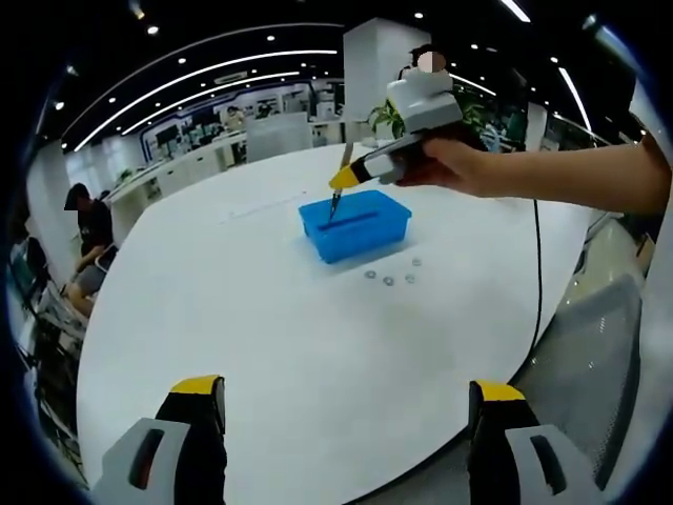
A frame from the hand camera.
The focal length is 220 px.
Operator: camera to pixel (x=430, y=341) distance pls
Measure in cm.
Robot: 24.6
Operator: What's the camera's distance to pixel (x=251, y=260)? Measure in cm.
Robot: 36.7
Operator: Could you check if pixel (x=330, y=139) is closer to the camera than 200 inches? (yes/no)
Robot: Yes.
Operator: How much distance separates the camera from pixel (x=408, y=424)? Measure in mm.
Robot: 177
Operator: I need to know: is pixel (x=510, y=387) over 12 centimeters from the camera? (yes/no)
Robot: No.
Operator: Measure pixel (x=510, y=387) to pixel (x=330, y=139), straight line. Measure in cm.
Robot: 376.6
